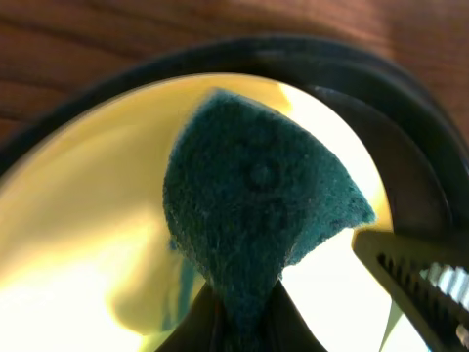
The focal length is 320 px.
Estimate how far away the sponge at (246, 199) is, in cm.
8.2
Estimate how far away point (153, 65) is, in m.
0.11
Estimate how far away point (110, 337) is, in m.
0.11
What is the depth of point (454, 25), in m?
0.20
